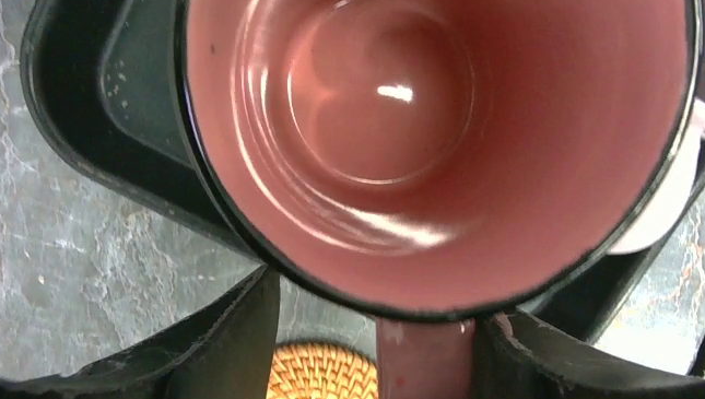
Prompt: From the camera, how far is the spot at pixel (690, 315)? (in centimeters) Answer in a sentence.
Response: Seen from the camera, the spot at pixel (690, 315) lies at a depth of 21.5 cm.

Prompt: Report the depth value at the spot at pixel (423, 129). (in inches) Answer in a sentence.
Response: Measured from the camera, the spot at pixel (423, 129) is 4.8 in away.

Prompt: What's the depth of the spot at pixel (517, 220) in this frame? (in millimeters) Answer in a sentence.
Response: In camera coordinates, the spot at pixel (517, 220) has a depth of 95 mm.

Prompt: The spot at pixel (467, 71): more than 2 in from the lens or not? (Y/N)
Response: Y

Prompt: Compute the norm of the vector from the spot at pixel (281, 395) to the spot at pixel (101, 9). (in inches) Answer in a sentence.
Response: Going straight from the spot at pixel (281, 395) to the spot at pixel (101, 9) covers 6.7 in.

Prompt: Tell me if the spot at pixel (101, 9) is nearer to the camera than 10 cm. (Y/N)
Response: N

